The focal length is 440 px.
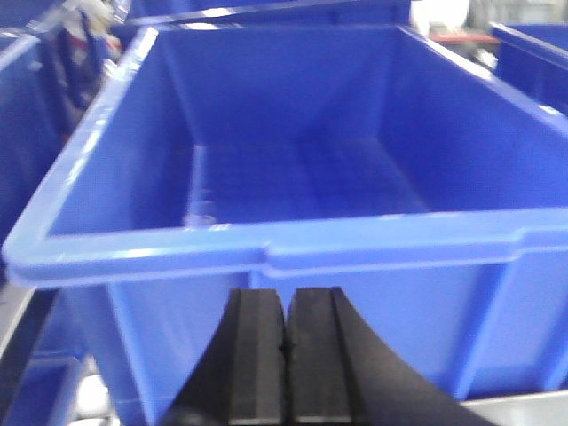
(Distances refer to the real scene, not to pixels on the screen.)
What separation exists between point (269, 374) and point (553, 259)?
0.227 meters

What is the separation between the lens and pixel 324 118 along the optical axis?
66.4cm

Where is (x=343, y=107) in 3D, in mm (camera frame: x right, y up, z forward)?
(88, 134, 657)

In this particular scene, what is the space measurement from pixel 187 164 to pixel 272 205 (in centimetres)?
14.8

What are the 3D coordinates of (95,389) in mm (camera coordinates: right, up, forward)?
(-148, -151, 347)

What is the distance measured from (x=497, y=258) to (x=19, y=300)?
390 millimetres

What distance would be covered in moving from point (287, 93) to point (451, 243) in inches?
18.53

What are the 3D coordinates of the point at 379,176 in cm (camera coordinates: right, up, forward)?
(13.0, 2.9, 59.7)

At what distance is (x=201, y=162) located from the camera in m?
0.642

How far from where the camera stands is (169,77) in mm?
593

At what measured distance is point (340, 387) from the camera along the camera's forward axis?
75 mm

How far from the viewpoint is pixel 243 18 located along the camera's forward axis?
633 millimetres

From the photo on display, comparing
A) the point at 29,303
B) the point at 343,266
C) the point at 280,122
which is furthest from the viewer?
the point at 280,122

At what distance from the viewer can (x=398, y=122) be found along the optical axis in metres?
0.598

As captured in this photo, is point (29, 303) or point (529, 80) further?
point (529, 80)

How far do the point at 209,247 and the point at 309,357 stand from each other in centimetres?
12.3

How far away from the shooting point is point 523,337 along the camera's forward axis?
286 mm

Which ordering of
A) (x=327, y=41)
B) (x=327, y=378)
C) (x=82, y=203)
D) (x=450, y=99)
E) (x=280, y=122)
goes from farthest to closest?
(x=280, y=122)
(x=327, y=41)
(x=450, y=99)
(x=82, y=203)
(x=327, y=378)

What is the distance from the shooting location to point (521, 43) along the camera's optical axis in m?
0.545

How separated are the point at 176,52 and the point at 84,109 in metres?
0.260

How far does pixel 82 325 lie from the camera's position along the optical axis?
0.787 feet

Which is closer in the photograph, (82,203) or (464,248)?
(464,248)

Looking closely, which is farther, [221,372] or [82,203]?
[82,203]
